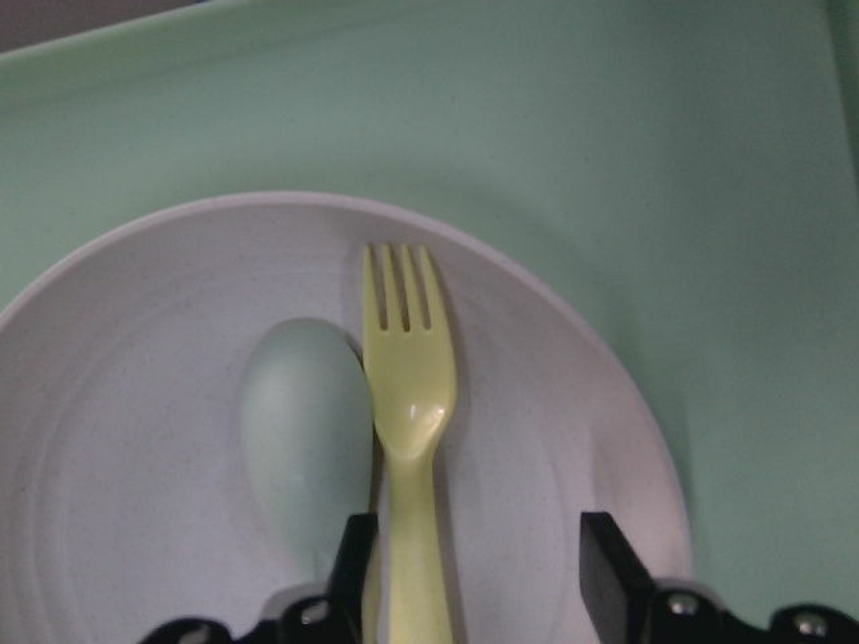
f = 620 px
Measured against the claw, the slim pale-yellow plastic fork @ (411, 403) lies left.
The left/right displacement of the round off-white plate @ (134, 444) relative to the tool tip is 9.6 cm left.
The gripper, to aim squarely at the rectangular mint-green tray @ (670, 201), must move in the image up.
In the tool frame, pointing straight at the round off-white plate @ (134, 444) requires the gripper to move up.
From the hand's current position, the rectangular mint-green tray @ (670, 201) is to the right.
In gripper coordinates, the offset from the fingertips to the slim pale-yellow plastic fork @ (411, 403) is 1.8 cm left, 3.6 cm up and 0.9 cm forward.
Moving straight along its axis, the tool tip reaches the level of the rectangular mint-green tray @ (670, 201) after 2.2 cm.
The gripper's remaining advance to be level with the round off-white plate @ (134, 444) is 1.6 cm.
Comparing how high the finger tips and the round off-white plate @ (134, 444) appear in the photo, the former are lower.
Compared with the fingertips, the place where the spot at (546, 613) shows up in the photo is lower.
